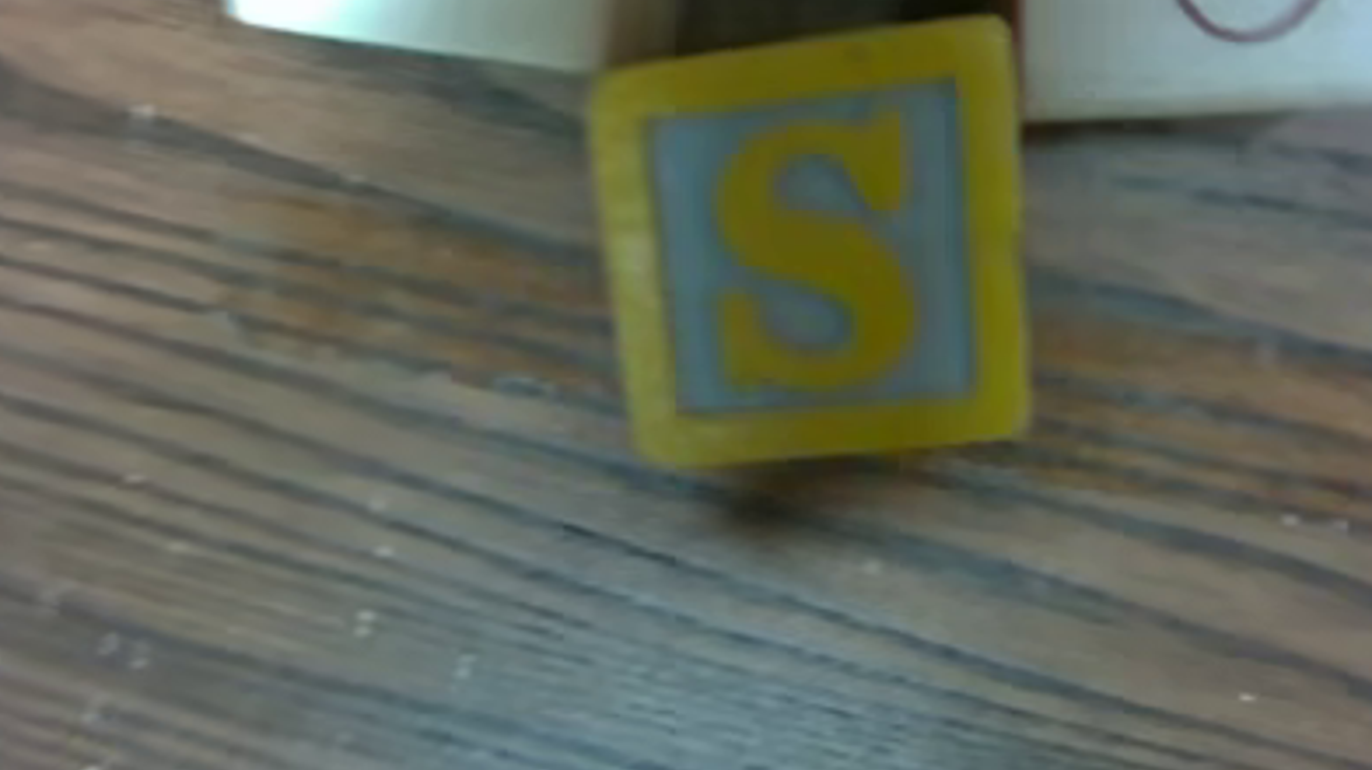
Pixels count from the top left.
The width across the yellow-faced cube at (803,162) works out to 3 centimetres.
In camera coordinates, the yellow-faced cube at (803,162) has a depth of 8 centimetres.
